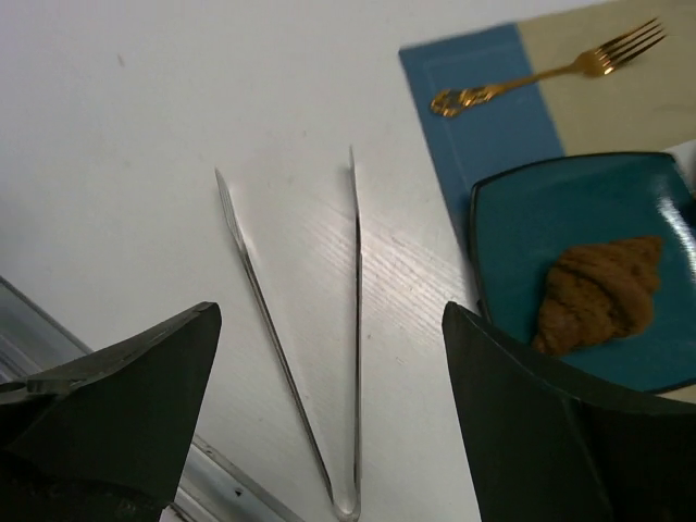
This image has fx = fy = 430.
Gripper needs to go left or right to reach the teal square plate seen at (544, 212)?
right
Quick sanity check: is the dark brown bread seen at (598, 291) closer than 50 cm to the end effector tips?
yes
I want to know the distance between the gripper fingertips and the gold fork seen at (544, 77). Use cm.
around 34.2 cm
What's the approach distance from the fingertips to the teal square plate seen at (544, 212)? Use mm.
around 161 mm
